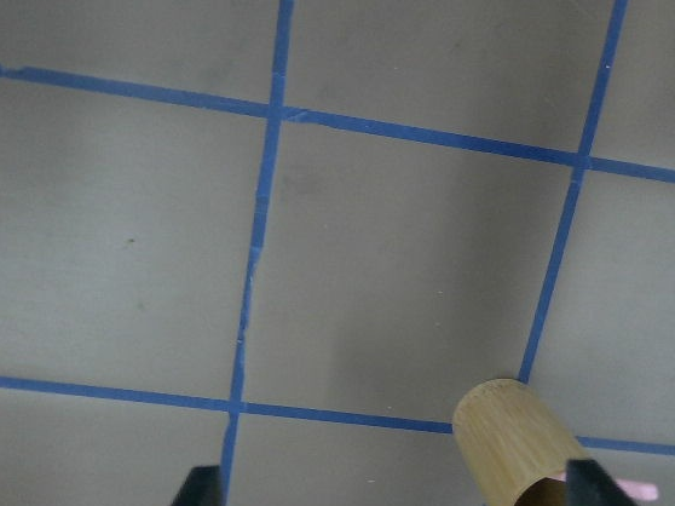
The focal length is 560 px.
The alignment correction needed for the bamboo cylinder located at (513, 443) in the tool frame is 4.1 in to the right and 3.5 in down.
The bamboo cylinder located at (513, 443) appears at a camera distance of 15.6 in.
